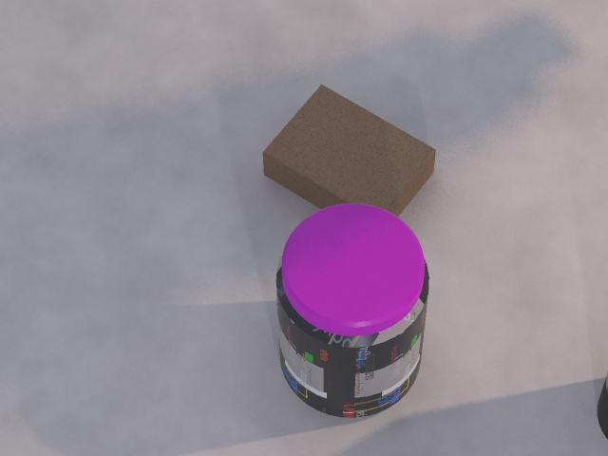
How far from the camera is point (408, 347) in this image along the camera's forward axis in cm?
99.7

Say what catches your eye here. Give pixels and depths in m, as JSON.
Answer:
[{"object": "jar", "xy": [351, 310], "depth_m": 0.956}]

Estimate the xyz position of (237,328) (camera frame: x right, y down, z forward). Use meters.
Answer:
(-0.043, 0.064, 1.088)

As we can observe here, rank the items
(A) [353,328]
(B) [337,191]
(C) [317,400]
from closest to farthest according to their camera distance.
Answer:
(A) [353,328] < (C) [317,400] < (B) [337,191]

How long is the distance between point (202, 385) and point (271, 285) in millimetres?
83

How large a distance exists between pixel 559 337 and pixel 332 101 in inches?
8.66

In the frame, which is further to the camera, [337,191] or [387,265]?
[337,191]

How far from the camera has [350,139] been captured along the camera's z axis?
112.7 centimetres

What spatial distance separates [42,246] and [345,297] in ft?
0.84

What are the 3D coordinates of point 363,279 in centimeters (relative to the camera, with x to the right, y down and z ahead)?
(3.4, 3.0, 96.6)

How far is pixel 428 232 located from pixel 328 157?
0.273 ft

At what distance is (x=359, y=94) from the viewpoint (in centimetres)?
118.2

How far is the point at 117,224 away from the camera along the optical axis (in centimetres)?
112.9

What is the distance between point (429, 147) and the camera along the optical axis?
1.12 meters

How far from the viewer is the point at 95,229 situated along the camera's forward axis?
1.13m

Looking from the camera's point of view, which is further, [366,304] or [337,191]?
[337,191]

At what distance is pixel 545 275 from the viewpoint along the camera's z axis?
110.6 cm

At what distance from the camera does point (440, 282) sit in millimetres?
1104
